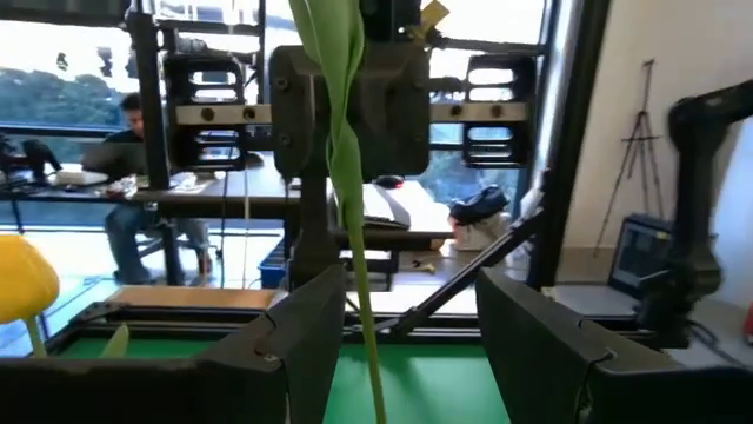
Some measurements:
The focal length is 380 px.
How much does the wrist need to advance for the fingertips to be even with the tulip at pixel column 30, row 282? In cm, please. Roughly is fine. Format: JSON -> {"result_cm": 7}
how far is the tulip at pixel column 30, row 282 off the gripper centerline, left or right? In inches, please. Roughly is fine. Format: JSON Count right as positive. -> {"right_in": -8}
